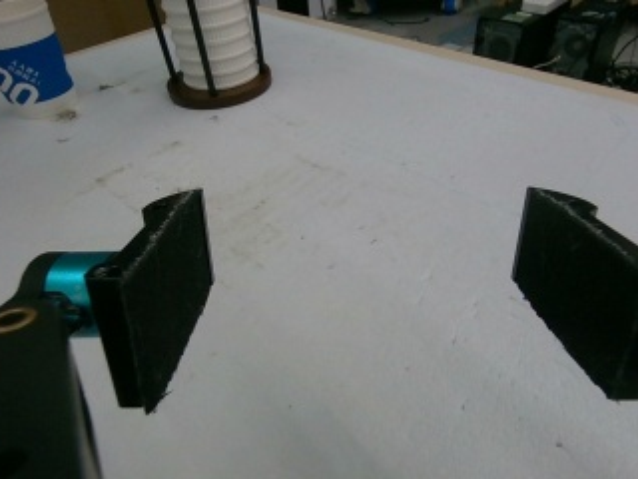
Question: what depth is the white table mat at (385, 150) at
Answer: The white table mat at (385, 150) sits about 33.9 centimeters away.

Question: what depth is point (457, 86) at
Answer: Point (457, 86) sits about 41.6 centimeters away.

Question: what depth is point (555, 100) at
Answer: Point (555, 100) sits about 38.0 centimeters away.

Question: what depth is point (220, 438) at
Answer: Point (220, 438) sits about 18.3 centimeters away.

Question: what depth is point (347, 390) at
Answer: Point (347, 390) sits about 19.4 centimeters away.

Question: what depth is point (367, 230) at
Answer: Point (367, 230) sits about 27.2 centimeters away.

